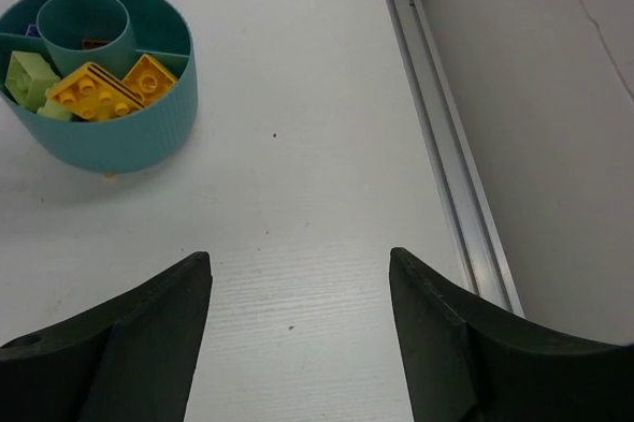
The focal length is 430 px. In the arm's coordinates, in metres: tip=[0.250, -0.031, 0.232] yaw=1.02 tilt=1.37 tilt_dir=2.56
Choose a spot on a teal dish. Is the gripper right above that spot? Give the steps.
Teal dish: at (132, 142)
Spot straight below the gripper: (268, 357)
Gap right in the image: about -0.117 m
Gap up in the image: about 0.148 m
Image right, in the arm's axes = (cos(yaw), sin(yaw)) = (cos(1.02), sin(1.02)) = (0.523, 0.852)
Image up, in the arm's axes = (-sin(yaw), cos(yaw)) = (-0.852, 0.523)
Move = gap right * image right + gap up * image up = -0.117 * (0.523, 0.852) + 0.148 * (-0.852, 0.523) = (-0.187, -0.022) m
Goal = tip + move = (0.250, -0.031) + (-0.187, -0.022) = (0.063, -0.053) m
Length of the move = sqrt((-0.187)^2 + (-0.022)^2) = 0.188 m
Lined up (within 0.02 m)? 0.188 >= 0.02, so no
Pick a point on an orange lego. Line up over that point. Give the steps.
Orange lego: at (148, 77)
Spot straight below the gripper: (268, 357)
Gap right in the image: about -0.105 m
Gap up in the image: about 0.189 m
Image right, in the arm's axes = (cos(yaw), sin(yaw)) = (cos(1.02), sin(1.02)) = (0.523, 0.852)
Image up, in the arm's axes = (-sin(yaw), cos(yaw)) = (-0.852, 0.523)
Move = gap right * image right + gap up * image up = -0.105 * (0.523, 0.852) + 0.189 * (-0.852, 0.523) = (-0.216, 0.009) m
Goal = tip + move = (0.250, -0.031) + (-0.216, 0.009) = (0.034, -0.022) m
Length of the move = sqrt((-0.216)^2 + 0.009^2) = 0.216 m
Lined up before the move (within 0.02 m)? 0.216 >= 0.02, so no
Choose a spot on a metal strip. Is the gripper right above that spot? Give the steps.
Metal strip: at (486, 270)
Spot straight below the gripper: (268, 357)
Gap right in the image: about 0.210 m
Gap up in the image: about 0.084 m
Image right, in the arm's axes = (cos(yaw), sin(yaw)) = (cos(1.02), sin(1.02)) = (0.523, 0.852)
Image up, in the arm's axes = (-sin(yaw), cos(yaw)) = (-0.852, 0.523)
Move = gap right * image right + gap up * image up = 0.210 * (0.523, 0.852) + 0.084 * (-0.852, 0.523) = (0.038, 0.223) m
Goal = tip + move = (0.250, -0.031) + (0.038, 0.223) = (0.288, 0.192) m
Length of the move = sqrt(0.038^2 + 0.223^2) = 0.226 m
Lined up (within 0.02 m)? 0.226 >= 0.02, so no
